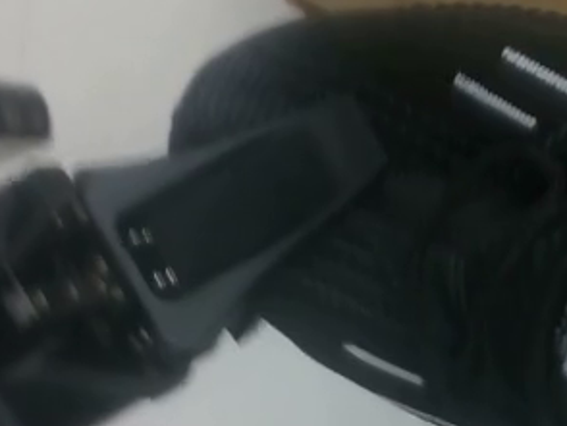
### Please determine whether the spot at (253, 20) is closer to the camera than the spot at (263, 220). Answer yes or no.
no

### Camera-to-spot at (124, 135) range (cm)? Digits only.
73.5

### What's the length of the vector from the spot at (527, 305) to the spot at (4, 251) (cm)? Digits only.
13.2

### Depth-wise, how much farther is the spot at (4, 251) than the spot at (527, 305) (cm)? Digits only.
5.8

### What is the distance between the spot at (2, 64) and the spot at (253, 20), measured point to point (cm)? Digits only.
23.9

